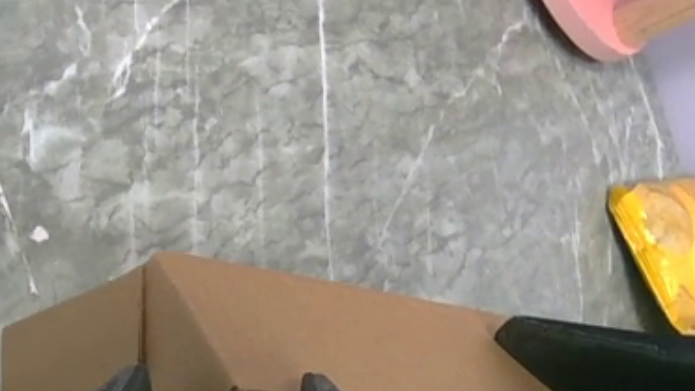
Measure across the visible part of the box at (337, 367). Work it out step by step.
Real size: about 16.0 cm
Endpoints: (2, 367), (520, 367)
Apparent size = 520 - 2 = 518 px
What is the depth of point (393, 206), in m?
0.377
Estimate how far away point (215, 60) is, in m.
0.319
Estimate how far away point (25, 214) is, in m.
0.253
